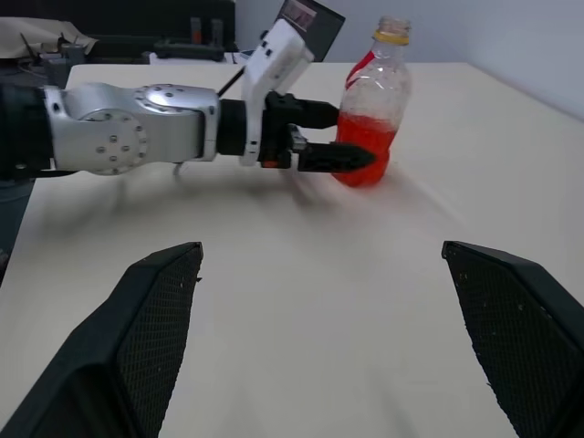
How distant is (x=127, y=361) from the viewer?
0.060 meters

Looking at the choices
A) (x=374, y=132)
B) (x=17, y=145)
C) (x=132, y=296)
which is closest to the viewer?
(x=132, y=296)

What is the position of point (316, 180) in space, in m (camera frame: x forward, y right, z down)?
(0.396, 0.032, -0.043)

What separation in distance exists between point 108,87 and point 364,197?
25.7 cm

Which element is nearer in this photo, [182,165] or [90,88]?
[90,88]

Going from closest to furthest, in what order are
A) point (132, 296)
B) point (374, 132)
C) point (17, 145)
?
1. point (132, 296)
2. point (17, 145)
3. point (374, 132)

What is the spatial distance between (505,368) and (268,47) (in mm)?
284

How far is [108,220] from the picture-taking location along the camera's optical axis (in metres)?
0.314

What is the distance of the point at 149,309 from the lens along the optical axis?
0.067 meters

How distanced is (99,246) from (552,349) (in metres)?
0.305

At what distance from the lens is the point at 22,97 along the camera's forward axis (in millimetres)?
245

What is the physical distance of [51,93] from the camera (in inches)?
9.99

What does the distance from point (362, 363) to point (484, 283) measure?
0.575 feet

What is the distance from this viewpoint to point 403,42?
324 millimetres

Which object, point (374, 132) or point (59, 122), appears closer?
point (59, 122)

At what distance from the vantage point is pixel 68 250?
28.5 cm

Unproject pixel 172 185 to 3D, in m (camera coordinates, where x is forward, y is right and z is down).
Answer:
(0.357, -0.113, -0.033)

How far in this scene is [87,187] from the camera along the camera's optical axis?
0.341 meters

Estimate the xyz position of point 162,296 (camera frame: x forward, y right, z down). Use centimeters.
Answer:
(7.4, -2.6, 1.6)

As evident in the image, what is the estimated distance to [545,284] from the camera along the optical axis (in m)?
0.070

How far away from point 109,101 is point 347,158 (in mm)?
203

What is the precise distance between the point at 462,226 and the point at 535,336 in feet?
1.063

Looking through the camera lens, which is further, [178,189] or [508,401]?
[178,189]
